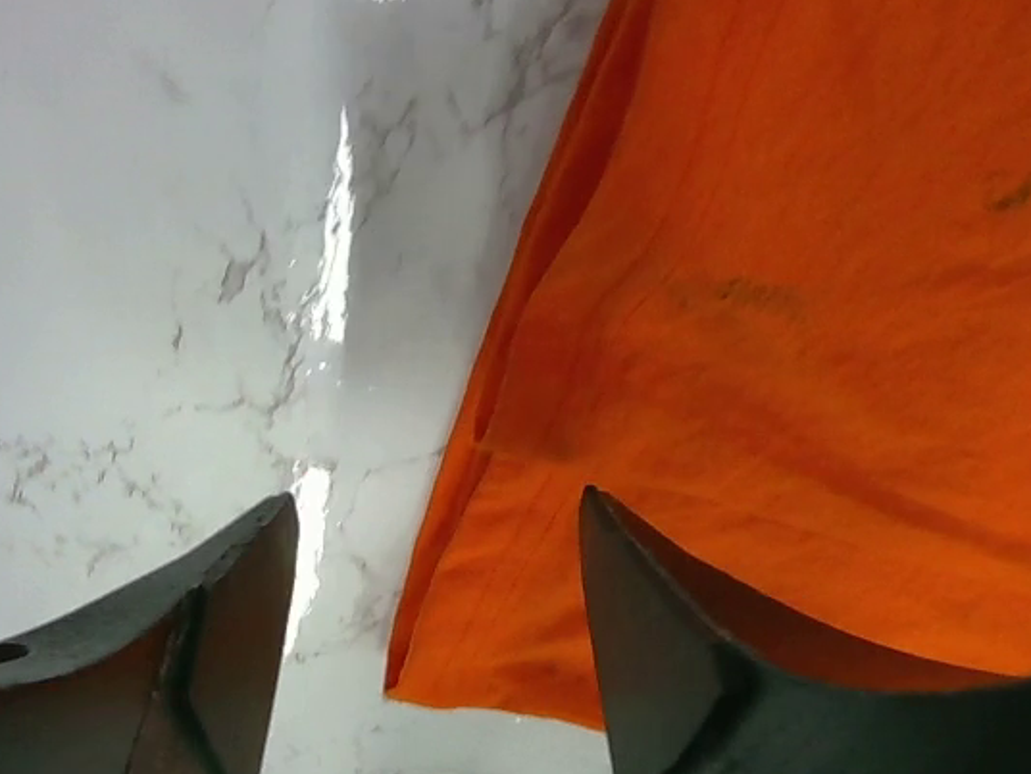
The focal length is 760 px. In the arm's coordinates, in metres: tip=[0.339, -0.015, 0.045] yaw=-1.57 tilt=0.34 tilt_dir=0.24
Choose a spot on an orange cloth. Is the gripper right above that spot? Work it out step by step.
Orange cloth: pixel (768, 328)
Where the gripper would land: (448, 425)
Error right in the image ≈ 0.066 m
Error up in the image ≈ 0.029 m
Image right, in the arm's axes = (cos(yaw), sin(yaw)) = (cos(-1.57), sin(-1.57)) = (0.001, -1.000)
Image up, in the arm's axes = (-sin(yaw), cos(yaw)) = (1.000, 0.001)
Move = error right × image right + error up × image up = 0.066 × (0.001, -1.000) + 0.029 × (1.000, 0.001) = (0.029, -0.066) m
New position = tip + move = (0.339, -0.015) + (0.029, -0.066) = (0.368, -0.081) m
Distance to move = √(0.029² + (-0.066)²) = 0.072 m
Lined up (within 0.02 m)? 0.072 ≥ 0.02, so no
